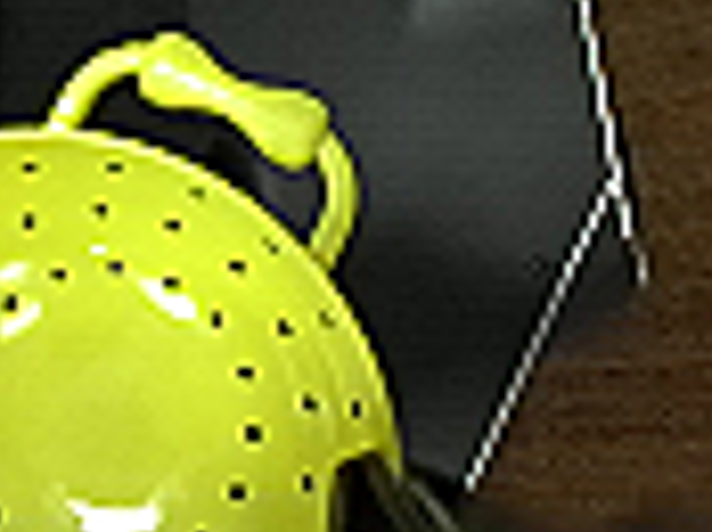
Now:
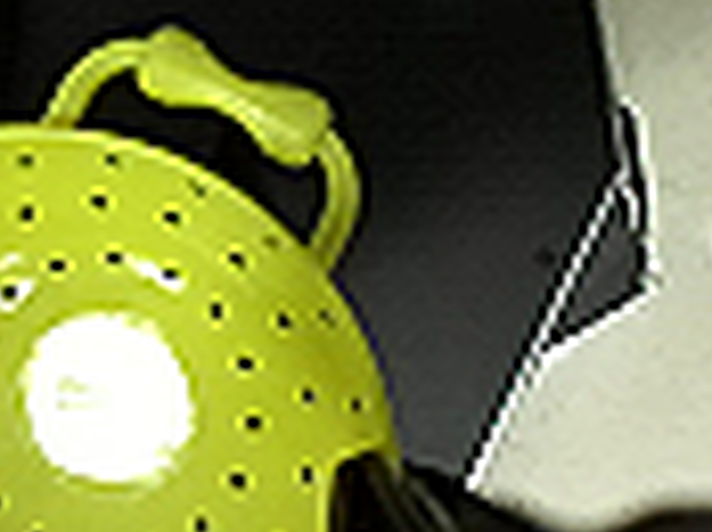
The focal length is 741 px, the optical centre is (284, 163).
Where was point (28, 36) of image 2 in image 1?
[15, 45]
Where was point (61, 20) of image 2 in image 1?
[49, 28]
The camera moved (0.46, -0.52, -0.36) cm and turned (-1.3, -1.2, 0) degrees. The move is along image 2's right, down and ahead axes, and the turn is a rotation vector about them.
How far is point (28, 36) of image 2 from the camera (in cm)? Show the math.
Same point in image 1: (15, 45)
Lens distortion: small
With the camera's turn undone = (15, 45) rotated by (1.3, 1.2, 0) degrees = (31, 29)
Shift in y = 29 - 36 = -7 px, too small to triangulate
Depth by eye: about 56.3 cm
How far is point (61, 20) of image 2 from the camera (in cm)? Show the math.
Same point in image 1: (49, 28)
Lens distortion: small
With the camera's turn undone = (49, 28) rotated by (1.3, 1.2, 0) degrees = (65, 11)
Shift in y = 11 - 20 = -9 px, too small to triangulate
Depth by eye: about 55.4 cm
